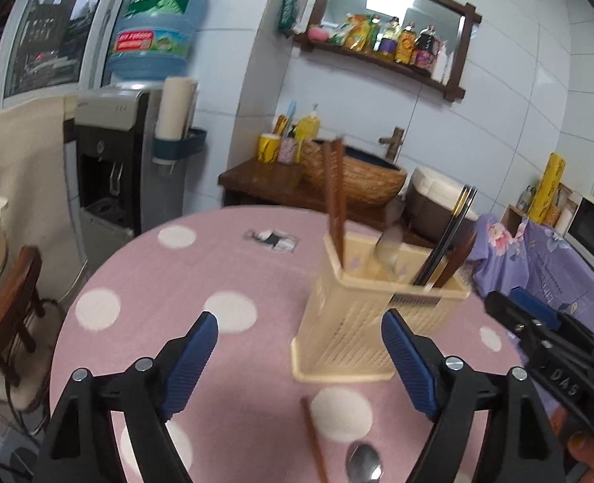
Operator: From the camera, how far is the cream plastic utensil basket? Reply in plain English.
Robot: From where the picture was taken, the cream plastic utensil basket is about 197 mm away.
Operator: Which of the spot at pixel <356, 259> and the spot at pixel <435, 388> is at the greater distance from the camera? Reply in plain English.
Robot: Out of the spot at pixel <356, 259> and the spot at pixel <435, 388>, the one further from the camera is the spot at pixel <356, 259>.
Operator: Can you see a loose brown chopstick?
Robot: yep
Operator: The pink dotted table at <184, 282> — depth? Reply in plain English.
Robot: Relative to the camera, the pink dotted table at <184, 282> sits at a depth of 330 mm.
